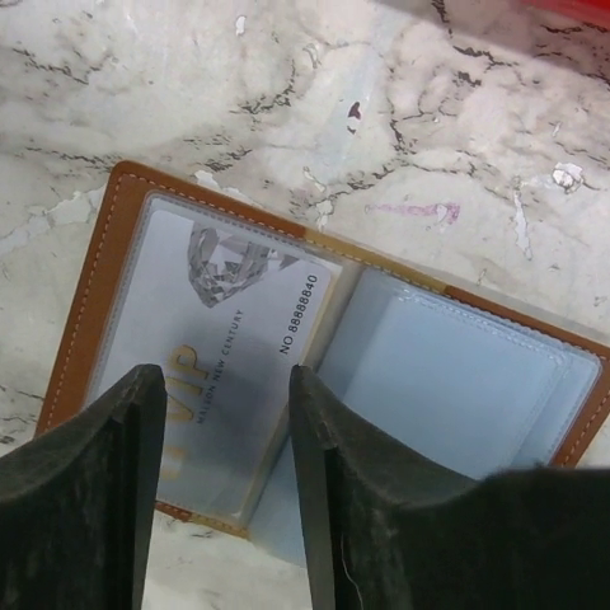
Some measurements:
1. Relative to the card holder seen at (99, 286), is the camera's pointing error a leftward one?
no
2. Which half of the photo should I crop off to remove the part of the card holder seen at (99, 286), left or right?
left
